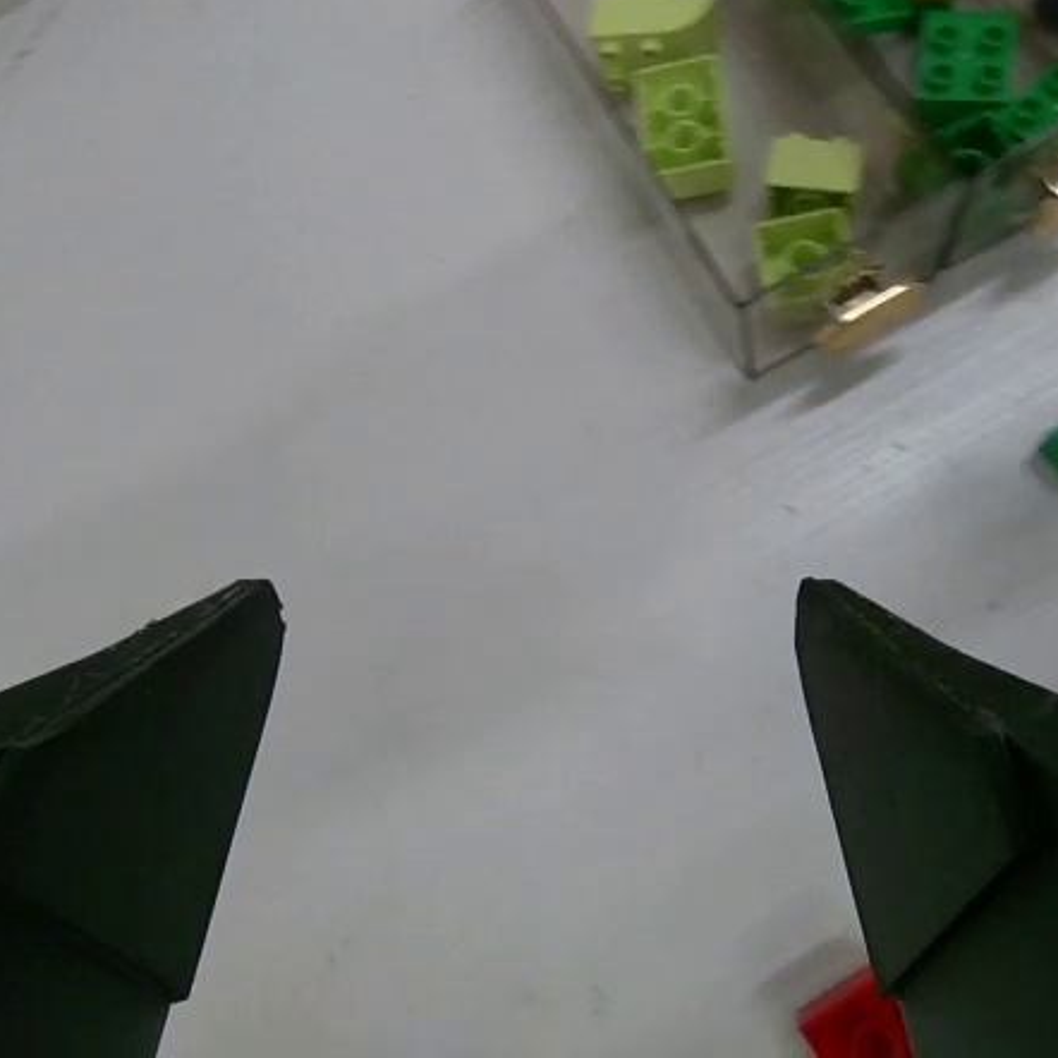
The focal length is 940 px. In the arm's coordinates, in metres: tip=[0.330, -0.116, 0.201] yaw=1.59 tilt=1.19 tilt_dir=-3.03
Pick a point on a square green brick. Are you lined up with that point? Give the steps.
Square green brick: at (812, 173)
Going straight down, the gripper lands at: (674, 694)
Gap right in the image ≈ 0.061 m
Gap up in the image ≈ 0.174 m
Image right, in the arm's axes = (cos(yaw), sin(yaw)) = (cos(1.59), sin(1.59)) = (-0.019, 1.000)
Image up, in the arm's axes = (-sin(yaw), cos(yaw)) = (-1.000, -0.019)
Move = gap right × image right + gap up × image up = 0.061 × (-0.019, 1.000) + 0.174 × (-1.000, -0.019) = (-0.175, 0.058) m
New position = tip + move = (0.330, -0.116) + (-0.175, 0.058) = (0.155, -0.058) m
Distance to move = √((-0.175)² + 0.058²) = 0.184 m
Lined up (within 0.02 m)? 0.184 ≥ 0.02, so no
